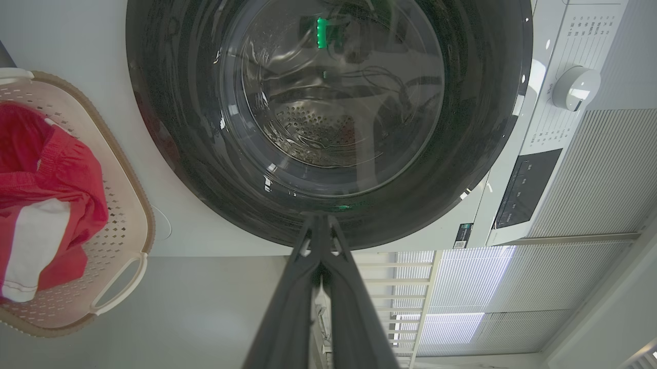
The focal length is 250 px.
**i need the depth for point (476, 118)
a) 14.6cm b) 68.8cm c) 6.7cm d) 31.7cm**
d)

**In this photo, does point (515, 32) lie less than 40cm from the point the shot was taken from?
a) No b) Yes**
b)

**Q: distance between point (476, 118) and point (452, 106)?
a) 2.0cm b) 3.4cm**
b)

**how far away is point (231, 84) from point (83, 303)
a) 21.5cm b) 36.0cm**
b)

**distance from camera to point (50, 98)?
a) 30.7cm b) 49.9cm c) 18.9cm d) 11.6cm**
a)

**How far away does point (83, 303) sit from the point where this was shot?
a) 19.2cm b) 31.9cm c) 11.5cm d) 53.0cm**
b)

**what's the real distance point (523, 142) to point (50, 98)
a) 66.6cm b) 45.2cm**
a)

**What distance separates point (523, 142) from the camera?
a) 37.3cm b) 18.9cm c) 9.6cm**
a)

